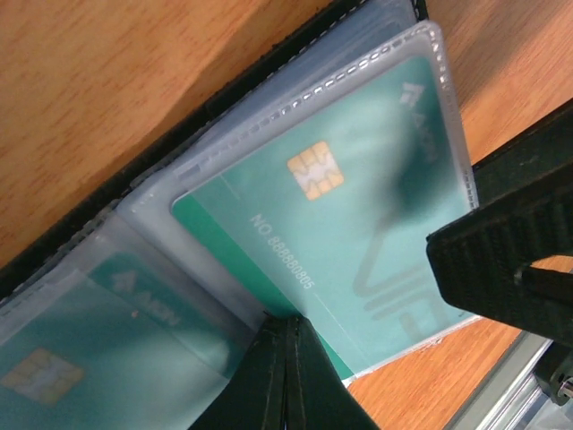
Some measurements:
the teal card seen at [357, 242] observed depth (m) = 0.080
closer: the spot at [44, 402] or the spot at [517, 355] = spot at [44, 402]
the spot at [296, 137] z distance from camera (m) = 0.064
Euclidean the spot at [168, 149]–the teal card seen at [357, 242] (m) = 0.045
the spot at [452, 52] depth estimate (m) = 0.096
